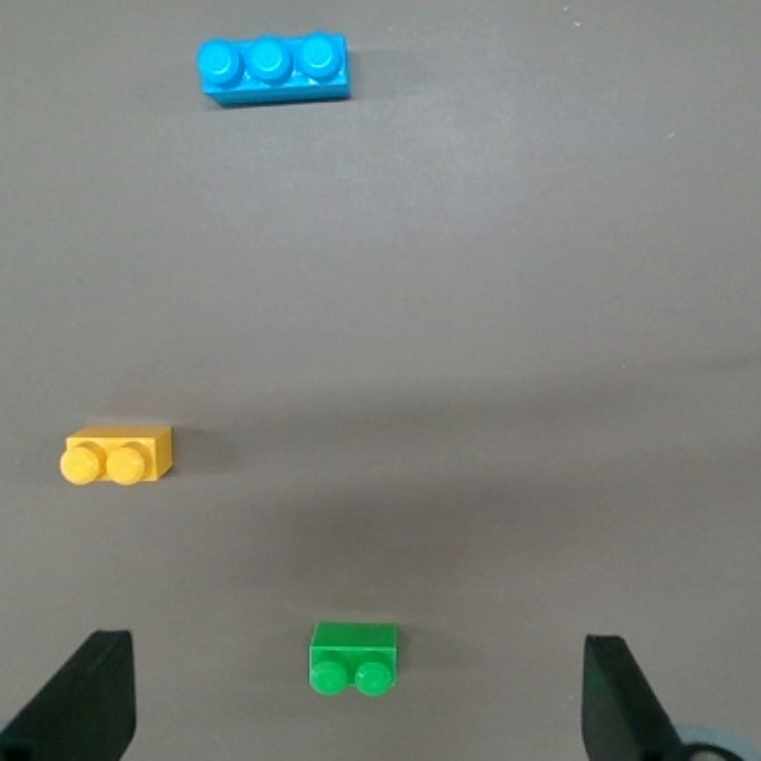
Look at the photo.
Input: If image x increased to the left instead, would the x of the yellow block near column 119, row 454 minus the x of the blue three-stud brick near column 276, row 69 be negative or positive?
[a] negative
[b] positive
Output: [b]
Input: Scanning the image like a line of English text, which would you come to first, the yellow block near column 119, row 454 or the green two-stud brick near column 355, row 657?
[a] the yellow block
[b] the green two-stud brick
Output: [a]
Input: If someone viewed this photo upside down, would the blue three-stud brick near column 276, row 69 look higher than the green two-stud brick near column 355, row 657 to them?
[a] no
[b] yes
Output: [a]
Input: If the photo is cropped starting at the upper edge, would the green two-stud brick near column 355, row 657 be removed before the yellow block near column 119, row 454?
[a] no
[b] yes
Output: [a]
